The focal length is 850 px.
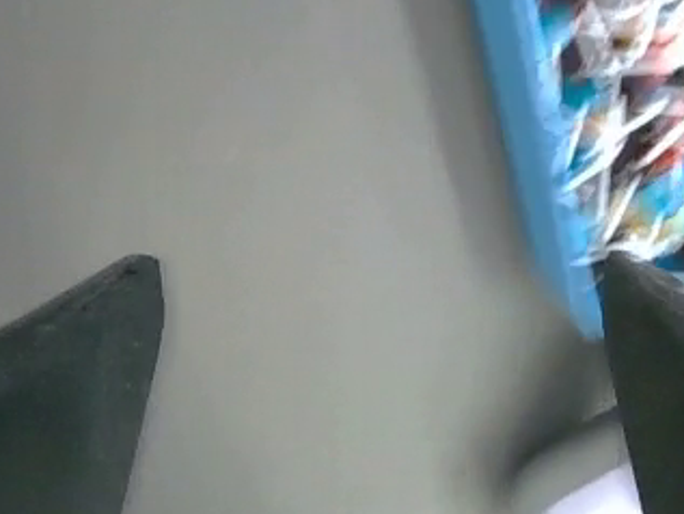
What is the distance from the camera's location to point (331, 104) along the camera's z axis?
0.269 m

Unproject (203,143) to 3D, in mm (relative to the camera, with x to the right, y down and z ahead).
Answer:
(-43, -35, 261)

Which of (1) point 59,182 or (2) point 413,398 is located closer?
(1) point 59,182

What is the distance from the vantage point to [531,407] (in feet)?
1.137

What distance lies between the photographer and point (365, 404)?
320 millimetres

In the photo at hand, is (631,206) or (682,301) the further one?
(631,206)

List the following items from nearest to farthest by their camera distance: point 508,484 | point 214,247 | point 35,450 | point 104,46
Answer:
point 35,450, point 104,46, point 214,247, point 508,484

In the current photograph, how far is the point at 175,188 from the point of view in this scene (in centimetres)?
26.4

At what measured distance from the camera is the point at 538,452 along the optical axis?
357mm

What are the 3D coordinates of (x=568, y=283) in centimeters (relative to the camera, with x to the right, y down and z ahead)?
(7.7, 0.9, 28.7)

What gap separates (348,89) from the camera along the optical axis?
0.881 ft

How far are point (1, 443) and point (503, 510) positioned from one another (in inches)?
11.95

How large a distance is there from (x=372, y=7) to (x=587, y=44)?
7.2 cm

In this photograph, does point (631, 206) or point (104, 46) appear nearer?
point (104, 46)

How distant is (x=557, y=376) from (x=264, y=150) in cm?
15.9

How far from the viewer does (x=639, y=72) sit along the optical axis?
27.7 centimetres

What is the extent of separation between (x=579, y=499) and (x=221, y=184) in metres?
0.180

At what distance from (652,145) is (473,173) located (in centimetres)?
6.4

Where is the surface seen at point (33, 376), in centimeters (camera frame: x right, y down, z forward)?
(-3.5, 1.3, 9.9)

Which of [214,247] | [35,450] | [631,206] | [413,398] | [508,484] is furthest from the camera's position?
[508,484]

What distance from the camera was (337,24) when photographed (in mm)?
258

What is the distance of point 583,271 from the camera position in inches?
10.80

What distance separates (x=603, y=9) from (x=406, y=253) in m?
0.106
